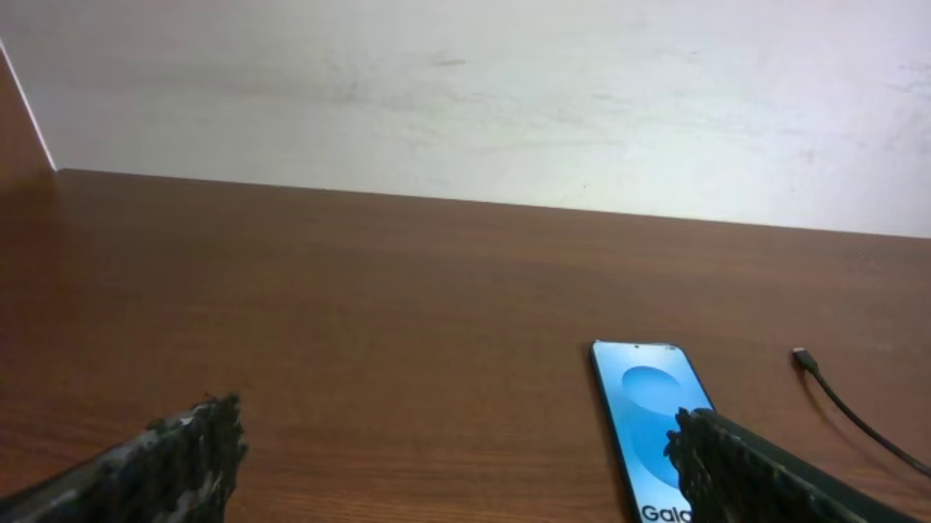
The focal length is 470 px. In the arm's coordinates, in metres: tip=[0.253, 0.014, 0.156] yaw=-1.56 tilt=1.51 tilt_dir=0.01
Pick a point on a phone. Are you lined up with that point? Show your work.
Phone: at (650, 385)
Where the gripper would land, going straight down: below the image
Gap right in the image ≈ 0.143 m
Gap up in the image ≈ 0.186 m
Image right, in the arm's axes = (cos(yaw), sin(yaw)) = (cos(-1.56), sin(-1.56)) = (0.011, -1.000)
Image up, in the arm's axes = (-sin(yaw), cos(yaw)) = (1.000, 0.011)
Move = gap right · image right + gap up · image up = 0.143 · (0.011, -1.000) + 0.186 · (1.000, 0.011) = (0.188, -0.141) m
Goal = tip + move = (0.253, 0.014) + (0.188, -0.141) = (0.441, -0.127) m
Distance to move = √(0.188² + (-0.141)²) = 0.235 m
Lined up (within 0.02 m)? 0.235 ≥ 0.02, so no
